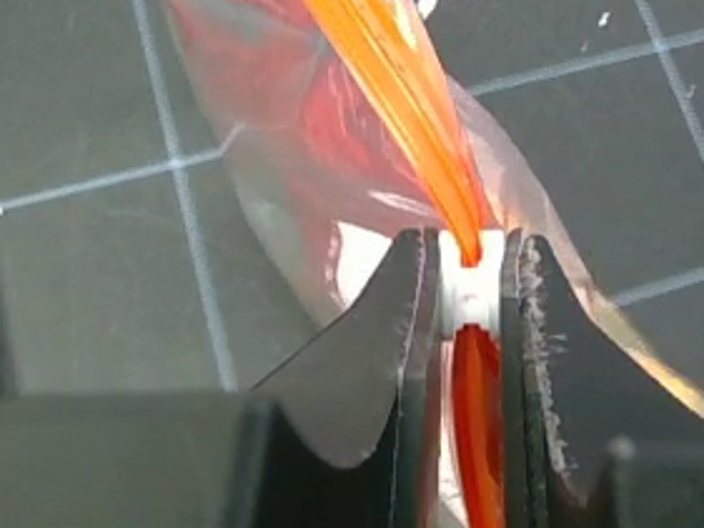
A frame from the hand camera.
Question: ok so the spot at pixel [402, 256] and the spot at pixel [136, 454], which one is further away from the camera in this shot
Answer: spot at pixel [402, 256]

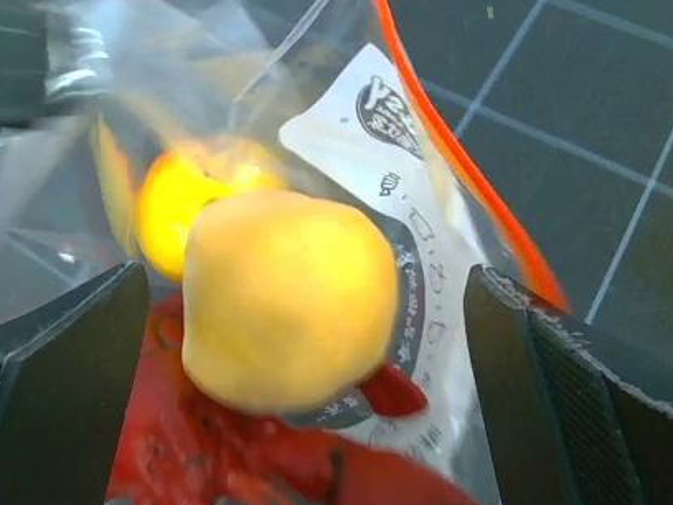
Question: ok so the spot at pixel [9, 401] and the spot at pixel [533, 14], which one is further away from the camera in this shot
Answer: spot at pixel [533, 14]

